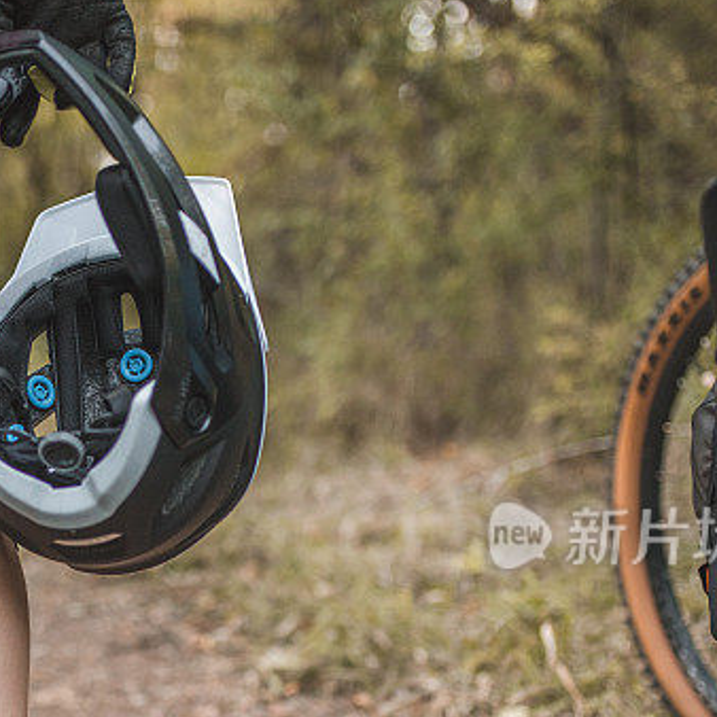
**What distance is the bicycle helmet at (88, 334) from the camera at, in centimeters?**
129.2 cm

